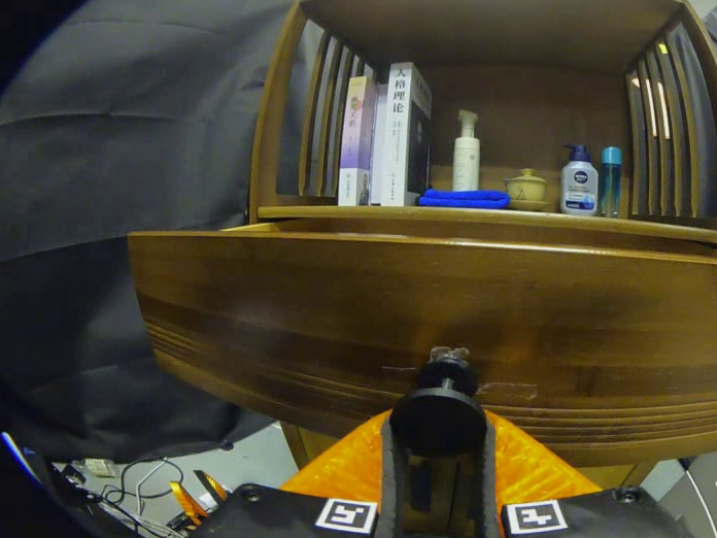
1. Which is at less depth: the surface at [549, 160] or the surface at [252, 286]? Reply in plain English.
The surface at [252, 286].
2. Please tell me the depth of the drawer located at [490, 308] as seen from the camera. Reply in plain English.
I'd estimate 0.133 m.
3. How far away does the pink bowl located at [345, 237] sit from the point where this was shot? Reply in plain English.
I can't answer that: there isn't a pink bowl in the photo.
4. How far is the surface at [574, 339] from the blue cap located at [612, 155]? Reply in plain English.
Roughly 0.495 m.
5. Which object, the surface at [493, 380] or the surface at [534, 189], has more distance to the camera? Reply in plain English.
That's the surface at [534, 189].
